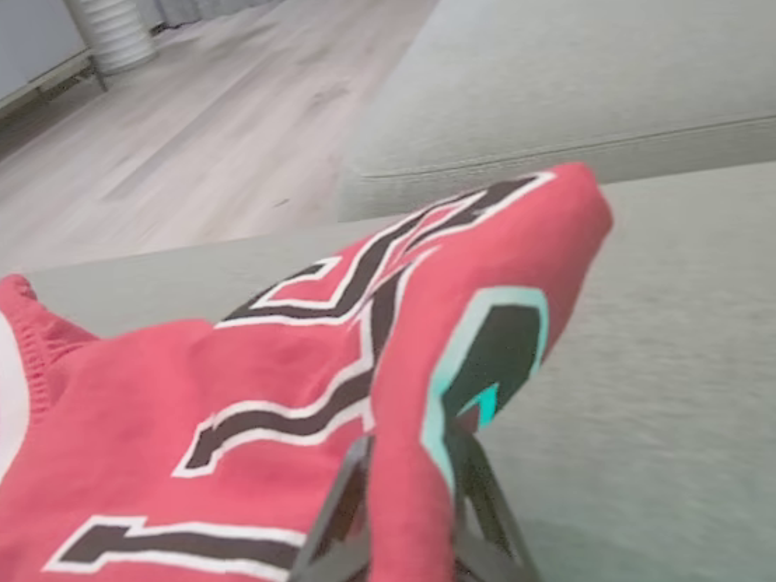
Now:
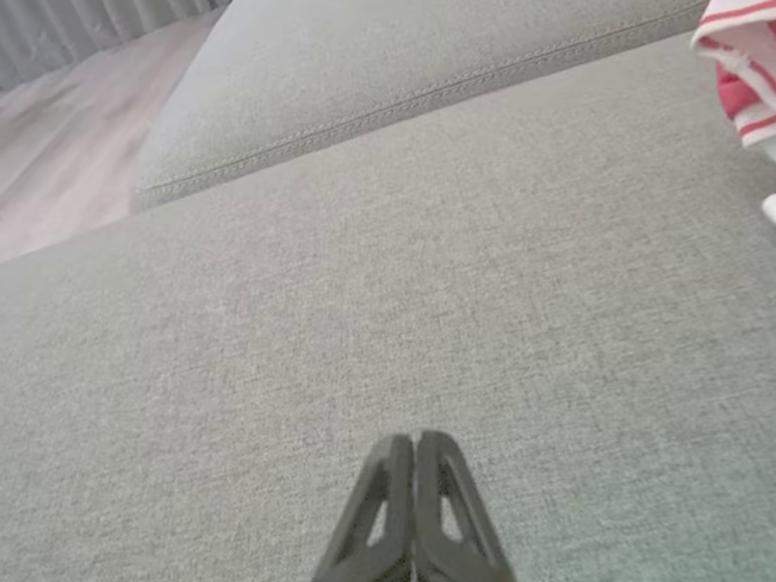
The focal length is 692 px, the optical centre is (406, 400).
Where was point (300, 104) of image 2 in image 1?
[565, 108]
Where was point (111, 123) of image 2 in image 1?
[301, 70]
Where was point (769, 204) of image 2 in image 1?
out of view
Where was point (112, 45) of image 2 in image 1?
out of view
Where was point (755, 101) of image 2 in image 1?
out of view
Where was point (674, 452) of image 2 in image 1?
out of view
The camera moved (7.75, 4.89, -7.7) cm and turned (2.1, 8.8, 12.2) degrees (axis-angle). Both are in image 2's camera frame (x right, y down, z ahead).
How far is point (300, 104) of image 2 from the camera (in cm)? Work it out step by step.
Same point in image 1: (565, 108)
Lens distortion: small
With the camera's turn undone = (565, 108) rotated by (-2.1, -8.8, -12.2) degrees = (395, 127)
Parallax in x = 395 - 300 = 95 px
Pixels from centre = 395 - 406 = -11 px
Depth = (focal length * move right - pixels from centre * move ahead) / parallax = (692 * 7.75 - (-11) * (-7.7)) / 95 = (5363 - 84.7) / 95 = 5278.3 / 95 = 55.6 cm
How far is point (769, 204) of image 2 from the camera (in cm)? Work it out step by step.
Same point in image 1: out of view, so can't triangulate
Estimated depth ~ 19.0 cm
